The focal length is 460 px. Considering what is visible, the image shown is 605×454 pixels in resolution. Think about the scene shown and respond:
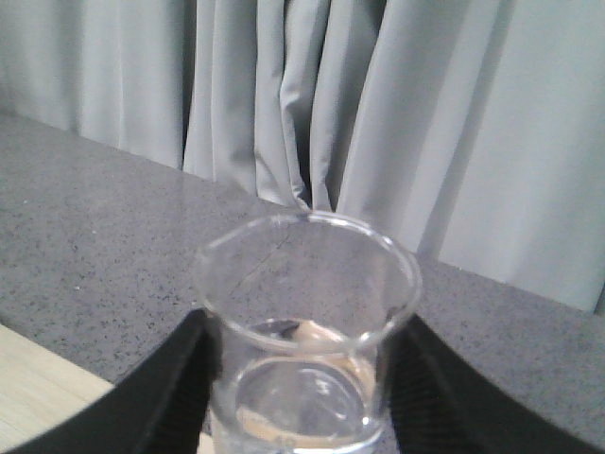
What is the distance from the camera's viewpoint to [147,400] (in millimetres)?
75

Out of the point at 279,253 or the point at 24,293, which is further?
the point at 24,293

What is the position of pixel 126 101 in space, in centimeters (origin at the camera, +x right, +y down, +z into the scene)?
(-24.6, -15.8, 63.8)

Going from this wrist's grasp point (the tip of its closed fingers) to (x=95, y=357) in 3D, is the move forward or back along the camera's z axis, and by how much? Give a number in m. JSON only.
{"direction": "forward", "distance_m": 0.197}

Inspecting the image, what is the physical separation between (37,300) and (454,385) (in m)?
0.36

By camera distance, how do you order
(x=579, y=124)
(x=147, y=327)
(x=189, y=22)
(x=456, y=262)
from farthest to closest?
(x=189, y=22), (x=456, y=262), (x=579, y=124), (x=147, y=327)

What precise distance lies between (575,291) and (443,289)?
137 millimetres

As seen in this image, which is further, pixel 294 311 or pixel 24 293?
pixel 24 293

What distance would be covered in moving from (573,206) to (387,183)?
0.19 meters

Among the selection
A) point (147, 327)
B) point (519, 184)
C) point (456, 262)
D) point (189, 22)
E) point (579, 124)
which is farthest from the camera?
point (189, 22)

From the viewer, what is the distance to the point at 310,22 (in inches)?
18.85

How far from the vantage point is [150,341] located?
1.104 feet

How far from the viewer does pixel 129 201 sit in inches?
20.79

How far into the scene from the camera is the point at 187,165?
0.64 m

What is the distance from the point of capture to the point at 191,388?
91 mm

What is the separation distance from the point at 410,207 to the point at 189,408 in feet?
1.56

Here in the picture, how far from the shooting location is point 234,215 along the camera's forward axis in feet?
1.78

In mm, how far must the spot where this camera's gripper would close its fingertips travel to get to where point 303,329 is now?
10

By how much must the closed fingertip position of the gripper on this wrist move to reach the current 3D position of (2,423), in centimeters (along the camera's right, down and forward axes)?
(-15.7, 7.4, 12.1)

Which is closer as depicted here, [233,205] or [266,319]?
[266,319]

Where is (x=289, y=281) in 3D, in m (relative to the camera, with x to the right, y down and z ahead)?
(-0.004, 0.017, 0.119)

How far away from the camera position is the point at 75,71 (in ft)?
2.23

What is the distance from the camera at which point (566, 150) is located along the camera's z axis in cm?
44.1

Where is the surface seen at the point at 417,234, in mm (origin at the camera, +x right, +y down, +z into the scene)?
(131, 20, 544)

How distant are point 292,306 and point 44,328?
0.28 m

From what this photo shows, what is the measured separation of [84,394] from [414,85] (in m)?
0.41

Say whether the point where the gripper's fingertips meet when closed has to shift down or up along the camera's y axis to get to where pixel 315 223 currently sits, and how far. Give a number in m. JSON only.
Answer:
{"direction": "up", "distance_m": 0.030}
